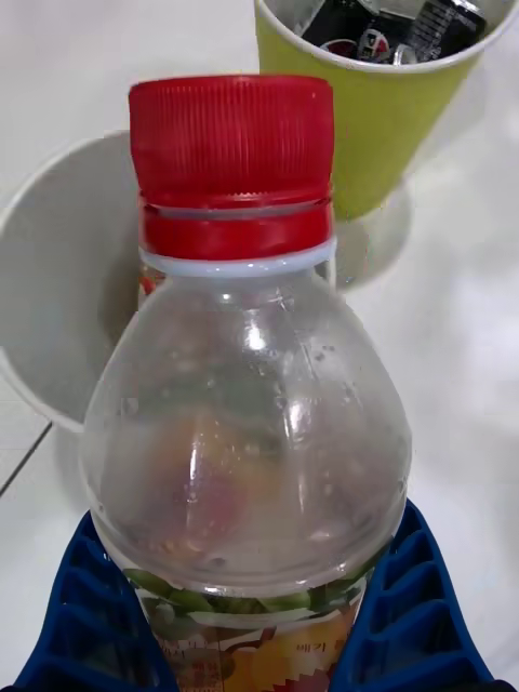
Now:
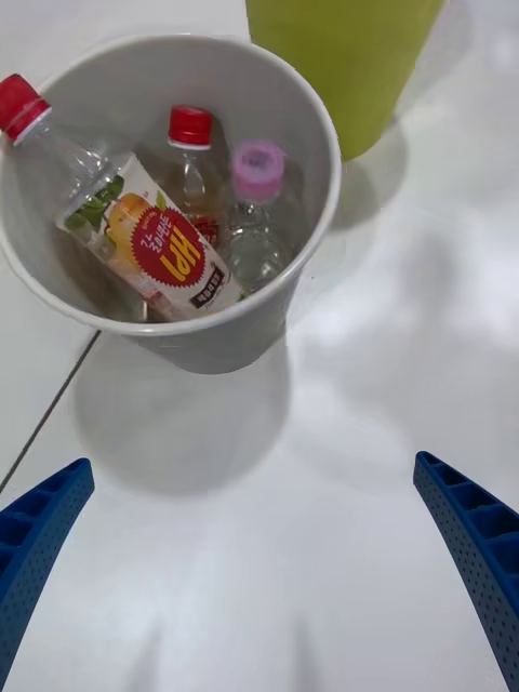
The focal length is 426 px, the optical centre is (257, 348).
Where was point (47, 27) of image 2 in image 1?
[64, 58]
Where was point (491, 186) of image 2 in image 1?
[492, 257]
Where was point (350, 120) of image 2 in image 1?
[357, 188]
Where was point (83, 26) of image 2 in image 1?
[100, 59]
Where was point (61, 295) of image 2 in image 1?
[51, 386]
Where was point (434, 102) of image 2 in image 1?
[442, 165]
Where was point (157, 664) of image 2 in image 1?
out of view
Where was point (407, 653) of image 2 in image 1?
out of view
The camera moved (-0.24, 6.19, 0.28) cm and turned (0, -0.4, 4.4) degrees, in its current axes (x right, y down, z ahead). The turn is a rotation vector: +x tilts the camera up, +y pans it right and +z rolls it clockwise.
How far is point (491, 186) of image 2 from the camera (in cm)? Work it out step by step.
Match in image 1: (492, 257)
Lens distortion: small
Corrected for the turn = (492, 257) rotated by (0, 0.4, -4.4) degrees = (488, 239)
Parallax in y = 239 − 186 = 53 px
Pixels from centre = 239 − 348 = -109 px
Depth = (focal length × move down − pixels from centre × move ahead) ÷ parallax = (426 × 6.19 − (-109) × 0.28) ÷ 53 = (2636.94 − (-30.52)) ÷ 53 = 2667.46 ÷ 53 = 50.3 cm
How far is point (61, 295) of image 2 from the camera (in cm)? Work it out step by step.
Match in image 1: (51, 386)
Lens distortion: small
Corrected for the turn = (51, 386) rotated by (0, 0.4, -4.4) degrees = (58, 401)
Parallax in y = 401 − 295 = 106 px
Pixels from centre = 401 − 348 = 53 px
Depth = (focal length × move down − pixels from centre × move ahead) ÷ parallax = (426 × 6.19 − 53 × 0.28) ÷ 106 = (2636.94 − 14.84) ÷ 106 = 2622.1 ÷ 106 = 24.7 cm
